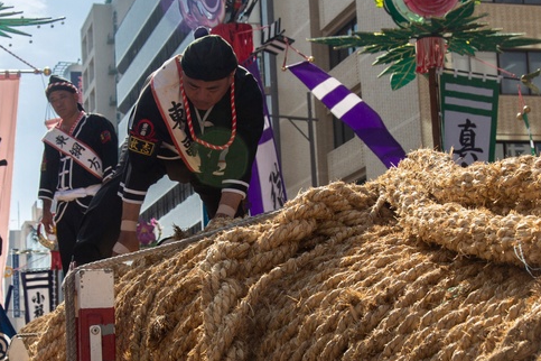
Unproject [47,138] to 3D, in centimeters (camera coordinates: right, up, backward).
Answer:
(-144, 27, -648)

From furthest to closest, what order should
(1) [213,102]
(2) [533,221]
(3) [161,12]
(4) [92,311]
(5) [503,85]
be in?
(3) [161,12] > (5) [503,85] > (1) [213,102] > (4) [92,311] > (2) [533,221]

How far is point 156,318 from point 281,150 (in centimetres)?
2422

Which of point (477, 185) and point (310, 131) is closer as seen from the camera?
point (477, 185)

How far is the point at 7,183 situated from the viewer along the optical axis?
1430 centimetres

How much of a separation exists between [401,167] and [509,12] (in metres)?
20.5

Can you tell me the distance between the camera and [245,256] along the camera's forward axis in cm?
236

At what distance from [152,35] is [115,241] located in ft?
129

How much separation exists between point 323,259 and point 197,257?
1.62 ft

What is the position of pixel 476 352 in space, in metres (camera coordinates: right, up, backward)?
(0.35, -0.29, -1.71)

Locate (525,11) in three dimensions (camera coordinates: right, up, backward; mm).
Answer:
(5535, 3653, -22236)

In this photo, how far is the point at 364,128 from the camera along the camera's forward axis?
7.59 meters

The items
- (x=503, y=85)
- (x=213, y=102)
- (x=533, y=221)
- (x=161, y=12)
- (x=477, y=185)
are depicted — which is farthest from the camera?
(x=161, y=12)

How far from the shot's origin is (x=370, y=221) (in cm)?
240

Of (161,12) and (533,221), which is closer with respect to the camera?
(533,221)

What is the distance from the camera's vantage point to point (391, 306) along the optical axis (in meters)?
1.98

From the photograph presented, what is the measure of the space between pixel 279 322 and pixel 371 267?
9.4 inches

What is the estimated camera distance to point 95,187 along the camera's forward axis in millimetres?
6139

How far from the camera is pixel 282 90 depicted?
88.1 ft

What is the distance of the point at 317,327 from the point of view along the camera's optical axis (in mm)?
2081

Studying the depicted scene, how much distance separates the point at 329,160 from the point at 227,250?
22.4m

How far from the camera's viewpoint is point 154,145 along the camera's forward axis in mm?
4038
